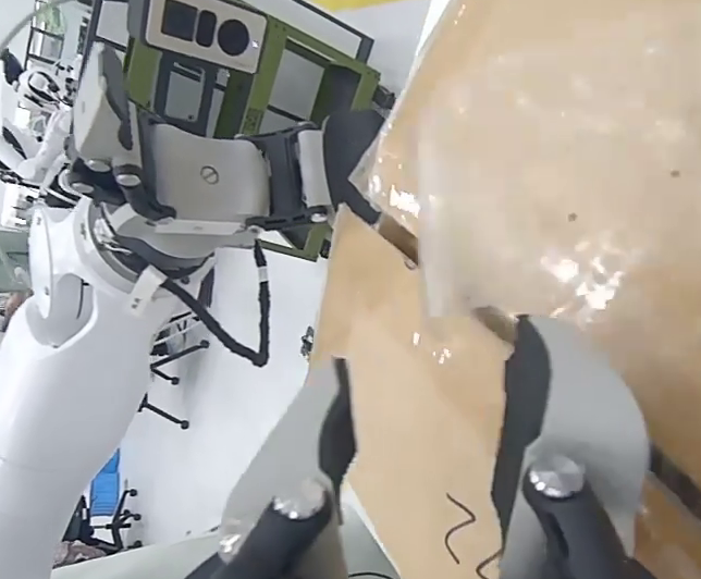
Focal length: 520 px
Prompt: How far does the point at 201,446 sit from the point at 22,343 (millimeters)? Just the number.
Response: 2915

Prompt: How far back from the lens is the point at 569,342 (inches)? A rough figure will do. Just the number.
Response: 4

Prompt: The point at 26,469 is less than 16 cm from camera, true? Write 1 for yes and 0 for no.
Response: 0

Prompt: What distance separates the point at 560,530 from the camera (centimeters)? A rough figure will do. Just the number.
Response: 7

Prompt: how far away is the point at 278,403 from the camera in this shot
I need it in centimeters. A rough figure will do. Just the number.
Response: 230

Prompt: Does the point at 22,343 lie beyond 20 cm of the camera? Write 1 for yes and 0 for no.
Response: 1

